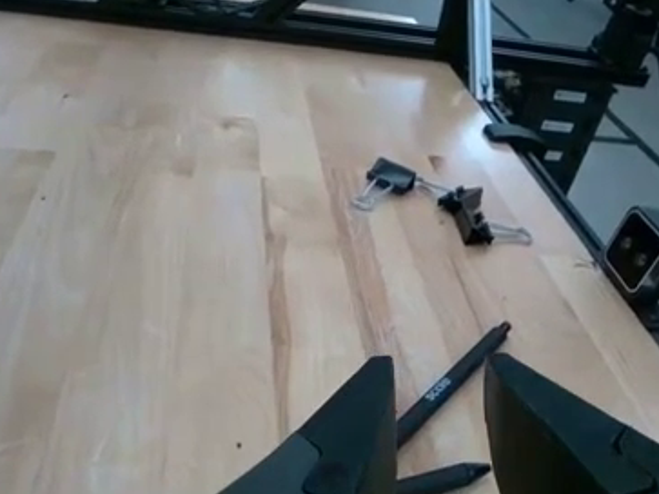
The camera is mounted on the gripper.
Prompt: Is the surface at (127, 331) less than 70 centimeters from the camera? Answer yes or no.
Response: yes

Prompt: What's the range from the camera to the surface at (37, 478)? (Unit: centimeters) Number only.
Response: 23.2

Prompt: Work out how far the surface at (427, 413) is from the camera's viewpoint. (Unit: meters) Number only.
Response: 0.275

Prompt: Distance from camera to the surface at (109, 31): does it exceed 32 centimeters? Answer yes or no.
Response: yes

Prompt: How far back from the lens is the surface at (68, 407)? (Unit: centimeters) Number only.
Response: 25.9

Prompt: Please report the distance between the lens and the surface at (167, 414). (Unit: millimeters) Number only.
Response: 262

